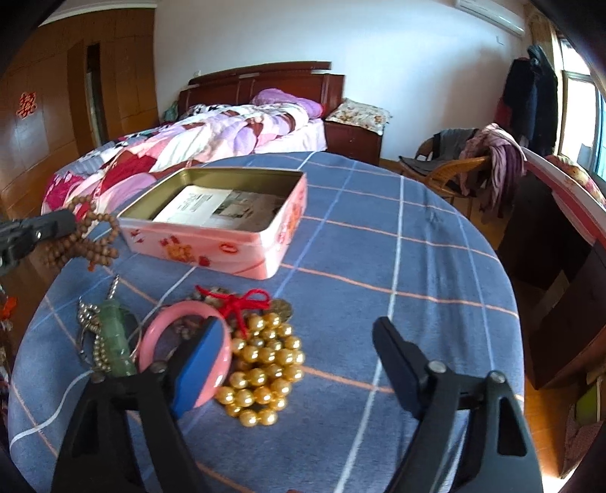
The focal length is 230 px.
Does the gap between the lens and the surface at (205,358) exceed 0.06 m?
yes

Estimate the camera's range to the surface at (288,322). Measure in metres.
~0.167 m

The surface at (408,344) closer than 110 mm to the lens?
yes

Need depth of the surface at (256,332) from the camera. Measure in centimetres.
~14.5 cm

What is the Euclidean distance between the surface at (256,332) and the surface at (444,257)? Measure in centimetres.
~20.5 cm

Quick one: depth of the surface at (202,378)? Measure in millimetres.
~78 mm

